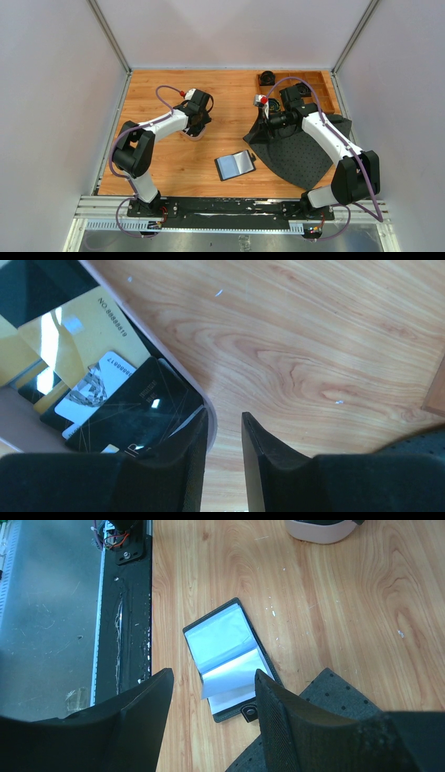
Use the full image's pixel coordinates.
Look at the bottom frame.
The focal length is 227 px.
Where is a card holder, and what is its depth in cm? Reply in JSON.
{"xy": [228, 651], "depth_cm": 32.5}
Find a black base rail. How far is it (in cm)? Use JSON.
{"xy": [126, 599], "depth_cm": 43.7}
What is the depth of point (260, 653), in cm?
31.2
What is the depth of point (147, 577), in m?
0.43
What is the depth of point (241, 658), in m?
0.32
